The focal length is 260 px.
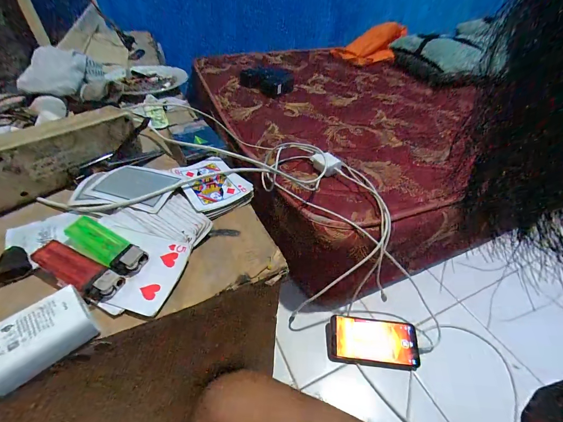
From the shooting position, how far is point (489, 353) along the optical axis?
0.50m

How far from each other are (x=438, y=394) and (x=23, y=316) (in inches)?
22.83

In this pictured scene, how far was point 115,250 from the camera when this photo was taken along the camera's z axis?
215 mm

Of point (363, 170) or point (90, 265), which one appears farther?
point (363, 170)

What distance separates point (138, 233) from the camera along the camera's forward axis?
23.5 centimetres

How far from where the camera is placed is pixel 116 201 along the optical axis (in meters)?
0.26

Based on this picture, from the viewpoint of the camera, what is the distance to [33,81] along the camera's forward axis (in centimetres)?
39.6

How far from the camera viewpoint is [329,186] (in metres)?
0.53

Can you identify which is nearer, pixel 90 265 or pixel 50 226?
pixel 90 265

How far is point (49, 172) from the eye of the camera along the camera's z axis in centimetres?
27.2

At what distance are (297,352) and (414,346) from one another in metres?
0.22

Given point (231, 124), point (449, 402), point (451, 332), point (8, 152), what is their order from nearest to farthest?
point (8, 152)
point (449, 402)
point (451, 332)
point (231, 124)

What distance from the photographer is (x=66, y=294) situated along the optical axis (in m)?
0.18

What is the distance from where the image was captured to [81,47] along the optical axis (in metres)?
0.83

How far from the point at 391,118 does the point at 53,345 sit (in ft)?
3.02

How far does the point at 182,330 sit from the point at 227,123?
589 millimetres

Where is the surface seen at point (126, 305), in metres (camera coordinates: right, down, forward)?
(-0.115, 0.070, 0.194)

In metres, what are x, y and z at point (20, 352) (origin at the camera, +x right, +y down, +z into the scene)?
(-0.151, 0.082, 0.151)

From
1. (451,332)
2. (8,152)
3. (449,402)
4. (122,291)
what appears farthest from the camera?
(451,332)

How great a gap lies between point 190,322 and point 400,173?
0.54 metres

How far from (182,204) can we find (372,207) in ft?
1.15

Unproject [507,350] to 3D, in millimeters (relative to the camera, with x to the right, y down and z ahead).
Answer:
(434, 268, 503)

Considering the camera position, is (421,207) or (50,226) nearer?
(50,226)
